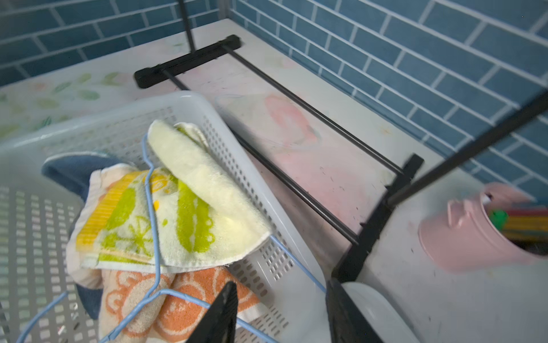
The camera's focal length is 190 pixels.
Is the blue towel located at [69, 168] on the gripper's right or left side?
left

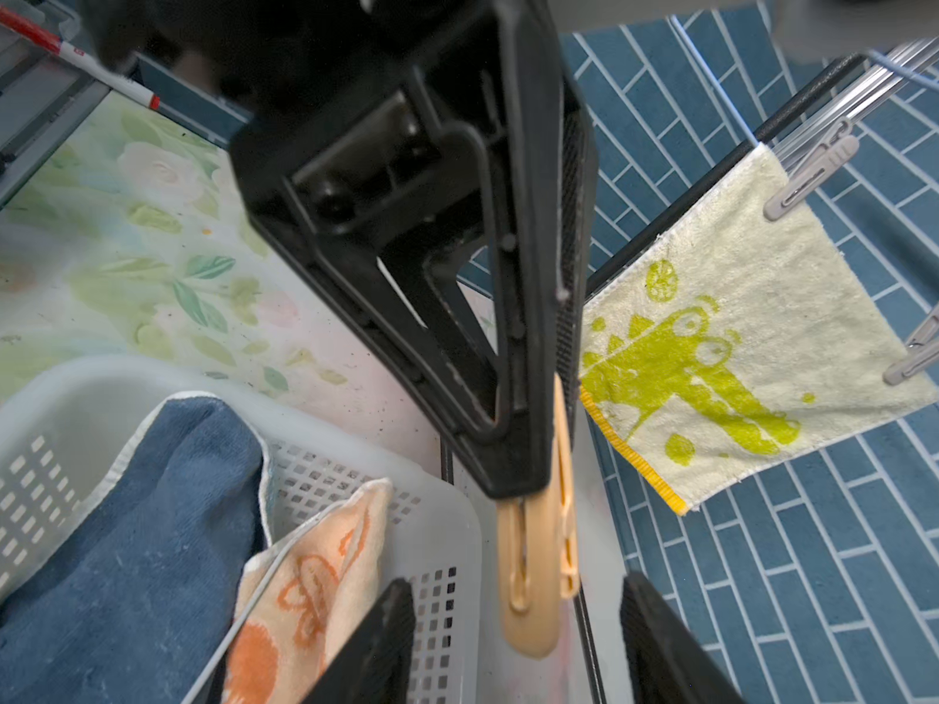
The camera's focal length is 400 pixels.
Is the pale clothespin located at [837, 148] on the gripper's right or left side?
right

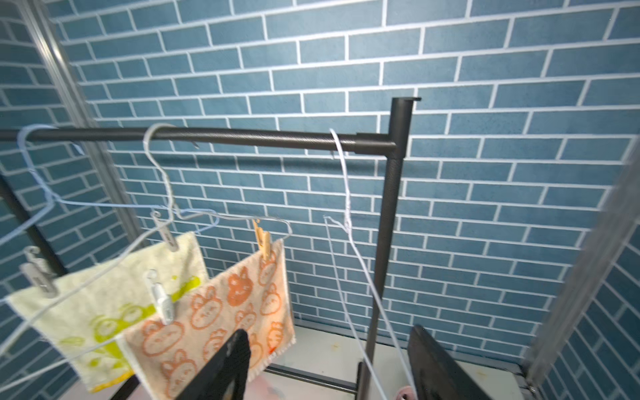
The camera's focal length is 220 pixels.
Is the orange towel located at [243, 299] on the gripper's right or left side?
left

